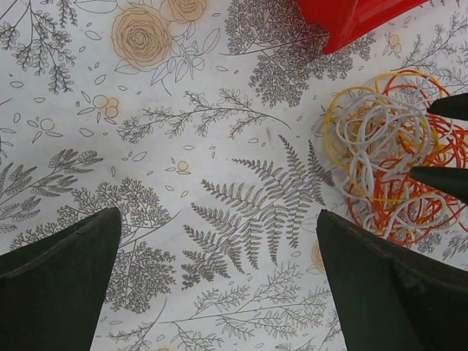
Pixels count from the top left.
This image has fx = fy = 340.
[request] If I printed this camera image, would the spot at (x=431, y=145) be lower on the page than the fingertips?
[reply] nope
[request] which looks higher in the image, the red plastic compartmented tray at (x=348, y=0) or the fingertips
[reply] the red plastic compartmented tray at (x=348, y=0)
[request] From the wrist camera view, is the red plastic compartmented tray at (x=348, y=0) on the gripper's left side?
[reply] nope
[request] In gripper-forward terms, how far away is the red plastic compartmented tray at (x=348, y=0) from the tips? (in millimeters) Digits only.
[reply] 130
